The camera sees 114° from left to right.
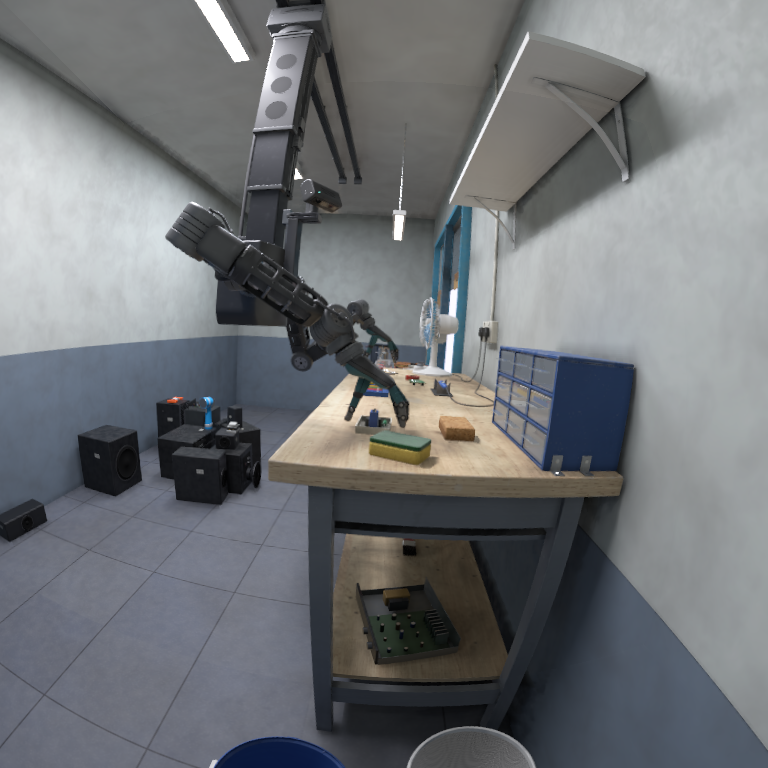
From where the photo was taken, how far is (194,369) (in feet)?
11.755

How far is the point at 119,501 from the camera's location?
6.126ft

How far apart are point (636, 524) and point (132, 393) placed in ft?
10.238

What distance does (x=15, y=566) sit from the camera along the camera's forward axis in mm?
1022

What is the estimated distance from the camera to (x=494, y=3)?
38.25 inches

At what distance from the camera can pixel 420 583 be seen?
1189 millimetres

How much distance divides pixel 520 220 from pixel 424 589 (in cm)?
132.7

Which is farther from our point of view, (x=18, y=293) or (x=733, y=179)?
(x=18, y=293)

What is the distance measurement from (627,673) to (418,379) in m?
1.393

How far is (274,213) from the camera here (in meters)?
1.166

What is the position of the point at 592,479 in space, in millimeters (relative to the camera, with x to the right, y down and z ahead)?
(360, 165, 585)

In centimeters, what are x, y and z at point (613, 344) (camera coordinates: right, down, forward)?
(45.3, -7.8, 66.6)

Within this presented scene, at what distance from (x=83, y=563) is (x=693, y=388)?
214.0cm

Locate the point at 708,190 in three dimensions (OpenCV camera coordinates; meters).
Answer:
(0.465, -0.277, 0.363)

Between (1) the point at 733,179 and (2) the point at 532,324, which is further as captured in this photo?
(2) the point at 532,324

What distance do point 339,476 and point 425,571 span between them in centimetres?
88.1

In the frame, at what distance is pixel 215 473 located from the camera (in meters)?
2.043

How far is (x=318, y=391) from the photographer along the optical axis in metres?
4.767

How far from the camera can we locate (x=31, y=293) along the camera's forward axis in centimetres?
143.1

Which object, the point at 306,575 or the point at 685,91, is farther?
the point at 306,575

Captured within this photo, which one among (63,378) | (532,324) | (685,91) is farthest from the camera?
(63,378)

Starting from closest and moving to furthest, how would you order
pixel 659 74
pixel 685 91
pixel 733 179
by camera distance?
pixel 733 179
pixel 685 91
pixel 659 74

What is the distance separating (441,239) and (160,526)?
3147 mm
